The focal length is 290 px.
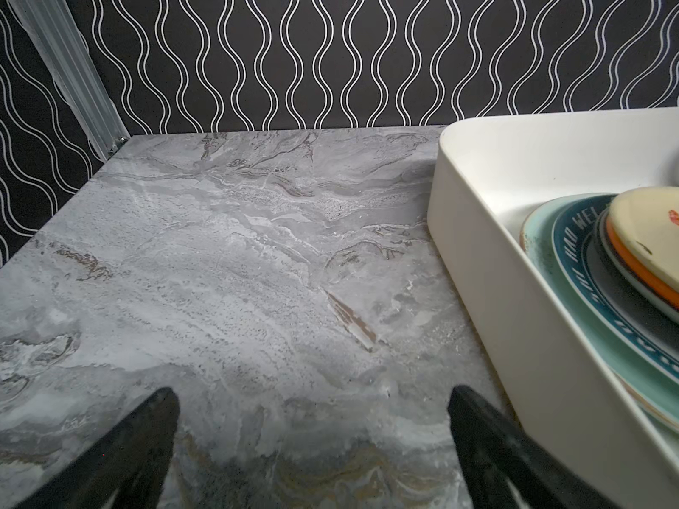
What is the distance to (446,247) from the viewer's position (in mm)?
211

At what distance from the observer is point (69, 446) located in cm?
14.4

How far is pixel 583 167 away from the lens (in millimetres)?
281

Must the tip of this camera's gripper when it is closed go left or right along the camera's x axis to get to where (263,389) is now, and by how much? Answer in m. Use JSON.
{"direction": "left", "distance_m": 0.036}

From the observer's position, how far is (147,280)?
21.4 centimetres

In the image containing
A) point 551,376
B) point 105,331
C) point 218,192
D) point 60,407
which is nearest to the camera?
point 551,376

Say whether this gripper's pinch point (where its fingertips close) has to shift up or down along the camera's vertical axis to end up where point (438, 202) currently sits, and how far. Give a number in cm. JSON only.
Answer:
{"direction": "up", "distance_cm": 8.3}

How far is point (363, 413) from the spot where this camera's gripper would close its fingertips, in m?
0.076

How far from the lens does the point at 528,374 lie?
0.475 ft

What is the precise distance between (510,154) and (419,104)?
213 millimetres

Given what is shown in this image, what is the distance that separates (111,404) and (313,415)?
0.116 meters

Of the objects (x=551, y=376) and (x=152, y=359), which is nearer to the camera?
(x=551, y=376)

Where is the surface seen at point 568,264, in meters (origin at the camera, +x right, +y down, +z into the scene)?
(0.148, 0.005, 0.200)

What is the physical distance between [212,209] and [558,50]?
19.13 inches

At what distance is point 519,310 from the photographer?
143mm

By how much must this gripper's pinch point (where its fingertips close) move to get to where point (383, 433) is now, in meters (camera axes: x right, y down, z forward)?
(0.031, 0.040, 0.058)

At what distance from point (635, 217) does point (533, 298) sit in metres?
0.130

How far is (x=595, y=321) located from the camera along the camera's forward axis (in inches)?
6.96

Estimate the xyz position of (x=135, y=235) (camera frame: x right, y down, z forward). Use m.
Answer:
(-0.189, -0.016, 0.248)

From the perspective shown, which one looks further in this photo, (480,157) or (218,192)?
(218,192)

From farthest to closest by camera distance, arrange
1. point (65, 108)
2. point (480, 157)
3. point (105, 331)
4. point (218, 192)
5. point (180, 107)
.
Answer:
point (180, 107) → point (65, 108) → point (218, 192) → point (480, 157) → point (105, 331)

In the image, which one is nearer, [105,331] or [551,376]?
[551,376]

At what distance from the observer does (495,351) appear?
16.9cm

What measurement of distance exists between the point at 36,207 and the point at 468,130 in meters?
0.439

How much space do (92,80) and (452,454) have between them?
543mm

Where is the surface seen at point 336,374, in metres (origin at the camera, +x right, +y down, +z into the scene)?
(-0.003, 0.066, 0.173)

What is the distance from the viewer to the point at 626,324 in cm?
17.2
